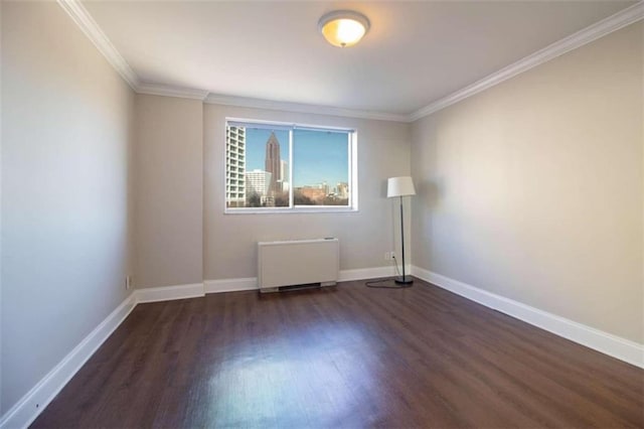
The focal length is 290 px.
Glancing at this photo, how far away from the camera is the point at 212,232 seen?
3.62 m

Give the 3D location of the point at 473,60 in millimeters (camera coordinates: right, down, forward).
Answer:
(1409, -1427, 2666)

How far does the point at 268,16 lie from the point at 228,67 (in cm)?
94

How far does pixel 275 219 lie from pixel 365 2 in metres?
2.65

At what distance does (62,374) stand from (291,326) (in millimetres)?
1592

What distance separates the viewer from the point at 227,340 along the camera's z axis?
238cm

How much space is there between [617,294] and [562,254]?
432 mm

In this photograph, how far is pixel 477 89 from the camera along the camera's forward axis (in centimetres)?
321

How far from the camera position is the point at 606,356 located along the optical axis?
2.11 m

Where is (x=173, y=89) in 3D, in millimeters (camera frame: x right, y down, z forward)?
(-1696, -1432, 3275)

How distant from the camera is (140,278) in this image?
326 cm

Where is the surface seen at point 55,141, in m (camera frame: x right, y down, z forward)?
(-1.61, -0.44, 1.73)

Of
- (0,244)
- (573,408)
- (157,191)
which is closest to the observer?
(0,244)

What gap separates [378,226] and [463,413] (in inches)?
116

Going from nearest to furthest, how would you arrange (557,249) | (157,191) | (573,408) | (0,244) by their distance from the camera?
(0,244), (573,408), (557,249), (157,191)

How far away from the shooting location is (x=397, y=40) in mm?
2316

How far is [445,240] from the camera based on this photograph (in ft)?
12.4

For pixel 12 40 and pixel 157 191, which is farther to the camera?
pixel 157 191

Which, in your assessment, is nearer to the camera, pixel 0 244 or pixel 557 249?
pixel 0 244

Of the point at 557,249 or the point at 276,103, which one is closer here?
the point at 557,249

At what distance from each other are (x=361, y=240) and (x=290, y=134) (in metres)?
1.85

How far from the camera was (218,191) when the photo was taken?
11.9 ft

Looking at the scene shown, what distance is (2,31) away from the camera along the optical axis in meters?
1.33
